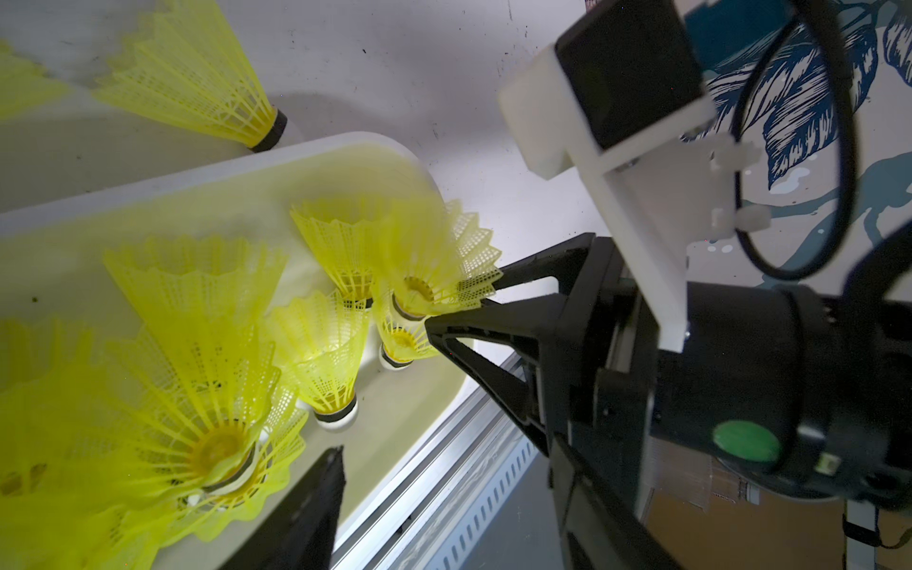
Prompt: How far are the pincers' tips from the shuttlecock at 182,78? Tell me briefly.
Response: I'd put it at 169 millimetres.

